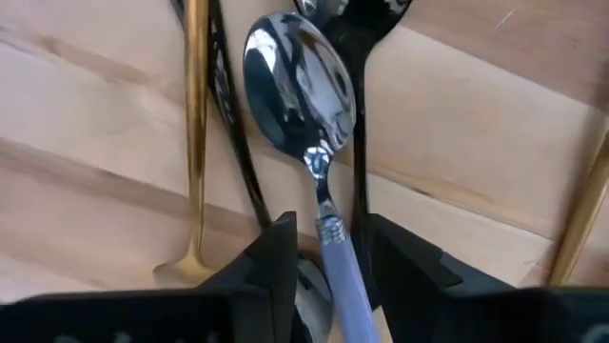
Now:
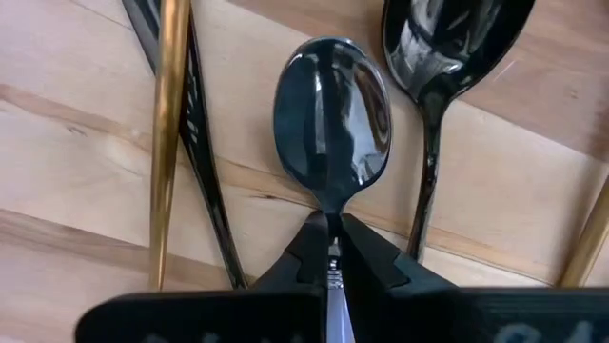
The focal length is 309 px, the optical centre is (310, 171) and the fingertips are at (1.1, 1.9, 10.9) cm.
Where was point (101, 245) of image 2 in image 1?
[137, 190]
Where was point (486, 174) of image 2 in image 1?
[487, 126]
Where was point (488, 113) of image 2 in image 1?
[488, 63]
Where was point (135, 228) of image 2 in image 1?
[168, 174]
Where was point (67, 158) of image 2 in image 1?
[104, 107]
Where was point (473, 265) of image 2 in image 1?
[477, 218]
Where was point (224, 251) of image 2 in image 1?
[253, 202]
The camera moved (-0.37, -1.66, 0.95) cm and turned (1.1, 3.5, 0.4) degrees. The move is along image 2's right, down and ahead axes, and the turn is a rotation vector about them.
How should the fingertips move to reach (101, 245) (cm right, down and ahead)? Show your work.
In image 1: (137, 190)
Lens distortion: small
With the camera's turn undone = (137, 190) rotated by (-1.1, -3.5, -0.4) degrees = (111, 198)
Disparity in y = 198 - 245 = -47 px
Pixels from centre = 198 - 171 = 27 px
Depth = (focal length * move down - pixels from centre * move ahead) / disparity = (309 * (-1.66) - 27 * 0.95) / (-47) = (-512.94 - 25.65) / (-47) = -538.59 / (-47) = 11.5 cm
Right of the camera = (x - centre x) * depth / focal length = (101 - 310) * 11.5 / 309 = -7.8 cm
Down from the camera = (y - centre y) * depth / focal length = (245 - 171) * 11.5 / 309 = 2.8 cm
Offset = (right, down, depth) - fingertips = (-7.8, 2.8, 11.5) - (1.1, 1.9, 10.9) = (-8.9, 0.9, 0.6) cm
Between the fingers? no
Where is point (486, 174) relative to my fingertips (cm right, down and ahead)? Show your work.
In image 1: (487, 126)
Lens distortion: small
With the camera's turn undone = (487, 126) rotated by (-1.1, -3.5, -0.4) degrees = (462, 132)
Disparity in y = 132 - 174 = -42 px
Pixels from centre = 132 - 171 = -39 px
Depth = (focal length * move down - pixels from centre * move ahead) / disparity = (309 * (-1.66) - (-39) * 0.95) / (-42) = (-512.94 - (-37.05)) / (-42) = -475.89 / (-42) = 11.3 cm
Right of the camera = (x - centre x) * depth / focal length = (486 - 310) * 11.3 / 309 = 6.4 cm
Down from the camera = (y - centre y) * depth / focal length = (174 - 171) * 11.3 / 309 = 0.1 cm
Offset = (right, down, depth) - fingertips = (6.4, 0.1, 11.3) - (1.1, 1.9, 10.9) = (5.3, -1.8, 0.4) cm
Between the fingers? no
